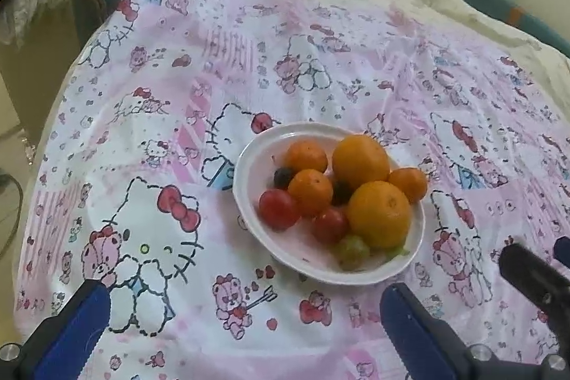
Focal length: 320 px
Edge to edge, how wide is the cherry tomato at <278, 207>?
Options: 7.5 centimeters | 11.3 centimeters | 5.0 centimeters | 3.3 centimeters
3.3 centimeters
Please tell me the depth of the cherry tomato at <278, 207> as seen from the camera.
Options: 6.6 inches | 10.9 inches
10.9 inches
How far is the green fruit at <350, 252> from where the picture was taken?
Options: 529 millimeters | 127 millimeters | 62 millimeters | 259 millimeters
259 millimeters
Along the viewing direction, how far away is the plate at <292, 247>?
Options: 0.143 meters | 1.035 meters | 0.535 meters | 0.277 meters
0.277 meters
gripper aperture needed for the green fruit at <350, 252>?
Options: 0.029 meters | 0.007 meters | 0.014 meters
0.029 meters
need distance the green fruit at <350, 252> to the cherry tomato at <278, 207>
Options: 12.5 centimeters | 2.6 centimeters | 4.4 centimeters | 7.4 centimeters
7.4 centimeters
